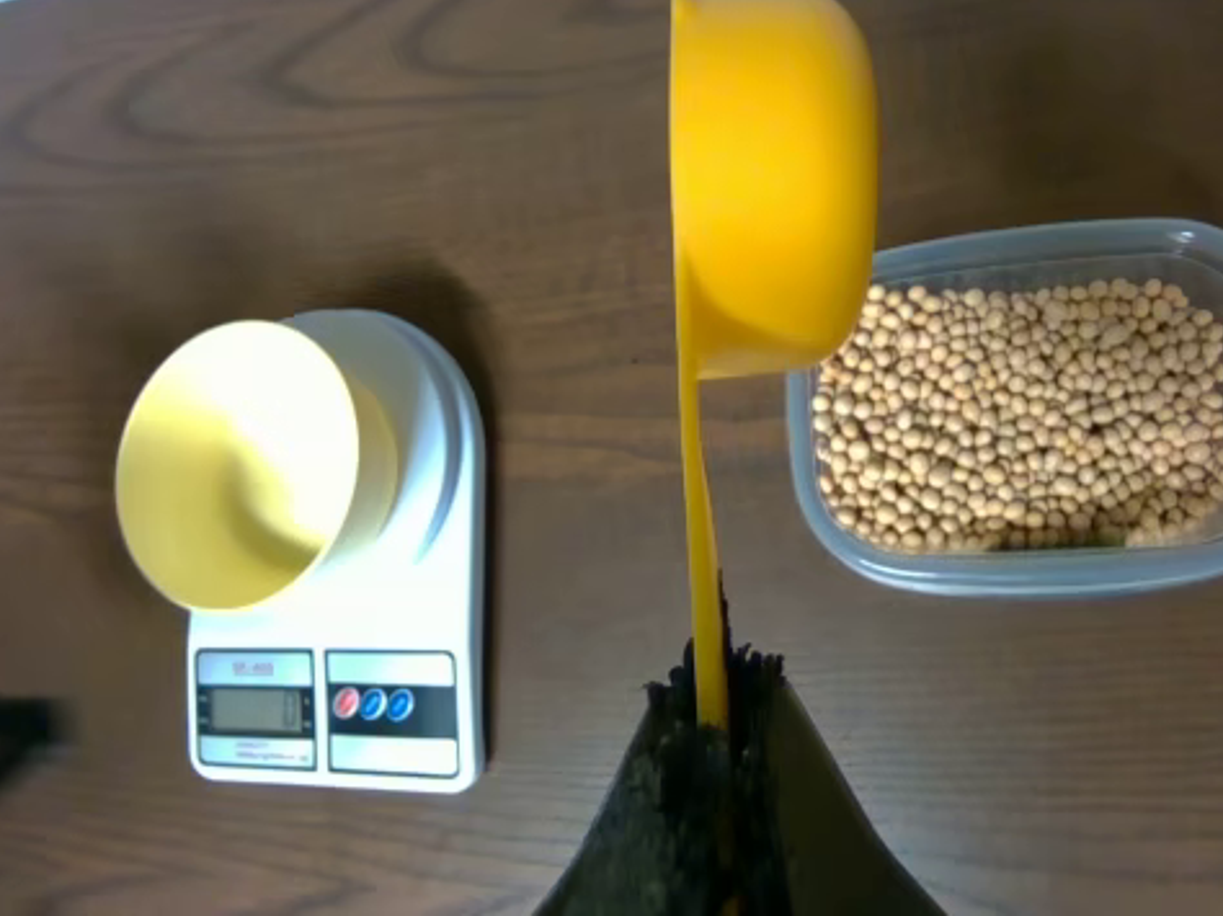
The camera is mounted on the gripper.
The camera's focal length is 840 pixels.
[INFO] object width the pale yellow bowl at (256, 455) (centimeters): 12
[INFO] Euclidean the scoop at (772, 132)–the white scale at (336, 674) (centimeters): 35
